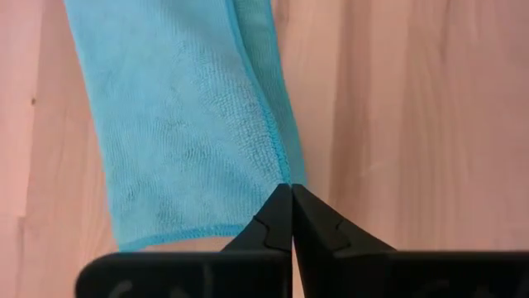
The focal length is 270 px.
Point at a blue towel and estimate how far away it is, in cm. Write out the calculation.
Position in the image: (178, 56)
Edge pixels: (96, 129), (285, 89)
Span in pixels = √((285 - 96)² + (129 - 89)²) = 193 px
Physical span ≈ 14.7 cm
Depth = focal length · physical span / span in pixels = 270 · 14.7 / 193 = 20.6 cm
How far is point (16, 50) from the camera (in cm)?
21.4
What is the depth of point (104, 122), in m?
0.202
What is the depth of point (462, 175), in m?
0.178
